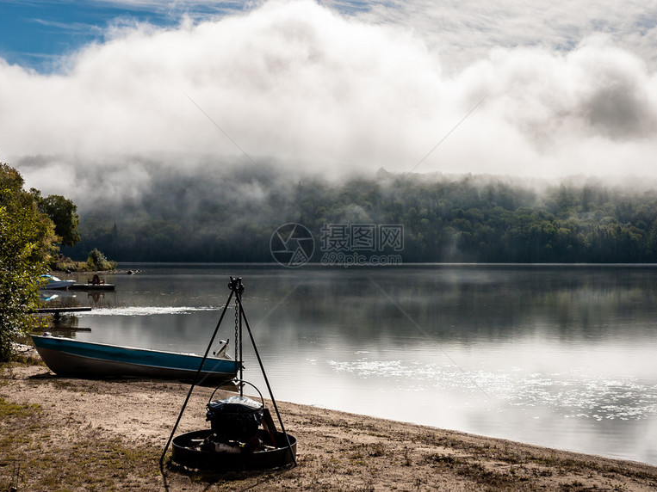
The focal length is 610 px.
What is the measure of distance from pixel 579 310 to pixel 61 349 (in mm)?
65399

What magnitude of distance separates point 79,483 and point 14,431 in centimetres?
451

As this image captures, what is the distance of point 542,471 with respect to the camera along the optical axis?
1436cm

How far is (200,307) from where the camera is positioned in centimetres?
7311

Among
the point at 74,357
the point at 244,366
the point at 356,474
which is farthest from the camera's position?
the point at 244,366

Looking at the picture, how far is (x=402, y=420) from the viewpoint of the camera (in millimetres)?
23740

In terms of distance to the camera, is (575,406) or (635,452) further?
(575,406)

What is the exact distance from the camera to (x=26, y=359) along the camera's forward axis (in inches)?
1096

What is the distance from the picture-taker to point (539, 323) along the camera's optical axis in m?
59.4

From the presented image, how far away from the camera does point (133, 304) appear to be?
7649 cm

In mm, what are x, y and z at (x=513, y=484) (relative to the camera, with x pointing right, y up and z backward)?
(3992, -5154, -13129)

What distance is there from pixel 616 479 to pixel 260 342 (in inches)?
1294

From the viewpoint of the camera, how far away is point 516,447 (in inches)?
708

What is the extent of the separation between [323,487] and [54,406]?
10.1 meters

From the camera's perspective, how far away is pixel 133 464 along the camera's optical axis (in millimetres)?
13314

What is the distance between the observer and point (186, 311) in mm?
67301

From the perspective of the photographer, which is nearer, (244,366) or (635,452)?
(635,452)

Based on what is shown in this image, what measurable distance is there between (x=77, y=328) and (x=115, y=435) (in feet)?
127

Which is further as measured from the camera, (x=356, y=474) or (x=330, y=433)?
(x=330, y=433)

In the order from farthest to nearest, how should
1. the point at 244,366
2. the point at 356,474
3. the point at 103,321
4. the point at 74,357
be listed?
1. the point at 103,321
2. the point at 244,366
3. the point at 74,357
4. the point at 356,474

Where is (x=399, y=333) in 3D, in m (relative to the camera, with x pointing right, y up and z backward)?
(6.10, -7.46, -52.04)

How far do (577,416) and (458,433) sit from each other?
659 centimetres

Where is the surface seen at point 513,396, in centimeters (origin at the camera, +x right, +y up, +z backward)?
(855, -694, -2812)
